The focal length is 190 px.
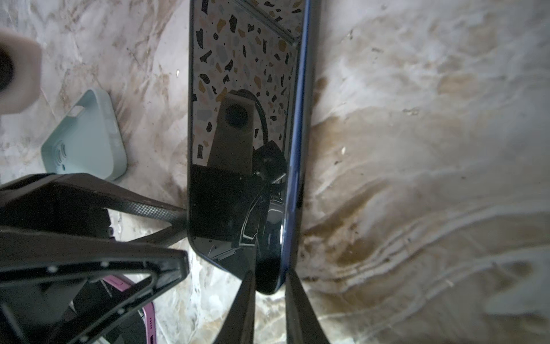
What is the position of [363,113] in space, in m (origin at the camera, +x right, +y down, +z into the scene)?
(0.039, -0.022, 0.081)

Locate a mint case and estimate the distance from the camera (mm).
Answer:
(86,140), 196 mm

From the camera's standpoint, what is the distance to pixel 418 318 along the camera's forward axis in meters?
0.080

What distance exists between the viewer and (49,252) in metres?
0.072

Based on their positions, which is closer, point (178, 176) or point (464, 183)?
point (464, 183)

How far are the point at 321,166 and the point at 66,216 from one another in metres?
0.150

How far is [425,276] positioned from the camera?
0.077 meters

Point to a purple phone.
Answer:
(147,312)

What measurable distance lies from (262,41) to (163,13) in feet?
0.294

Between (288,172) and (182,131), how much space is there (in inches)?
3.30

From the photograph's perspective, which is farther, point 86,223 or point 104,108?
point 104,108

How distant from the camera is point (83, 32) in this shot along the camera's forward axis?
0.583 feet

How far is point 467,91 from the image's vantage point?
0.066 meters

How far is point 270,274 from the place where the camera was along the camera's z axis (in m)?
0.096

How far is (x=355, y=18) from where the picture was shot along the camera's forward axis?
7.9cm

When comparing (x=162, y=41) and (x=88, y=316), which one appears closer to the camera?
(x=88, y=316)

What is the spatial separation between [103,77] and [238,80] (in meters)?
0.157

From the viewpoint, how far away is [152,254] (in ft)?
0.291

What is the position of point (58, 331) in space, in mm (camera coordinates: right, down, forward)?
(-96, 68, 86)
